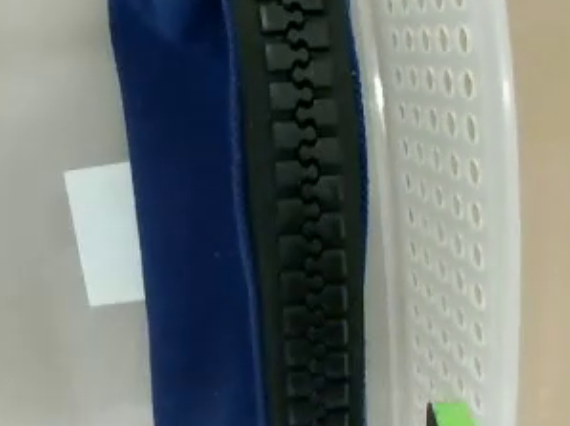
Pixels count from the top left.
Query: Who is nearer to the camera, the pouch located at (266,216) or point (243,396)? Answer in a sentence.
Result: Of the two, the pouch located at (266,216) and point (243,396), the one nearest the camera is the pouch located at (266,216).
Query: i need the depth for point (456,319)
Measure in centimetres. Answer in a sentence.
Result: As far as I can tell, point (456,319) is 21.4cm from the camera.
Query: Given point (452,287) and point (297,365), return the one closer to the camera. Answer in a sentence.
Result: Between point (452,287) and point (297,365), the one more in the foreground is point (297,365).
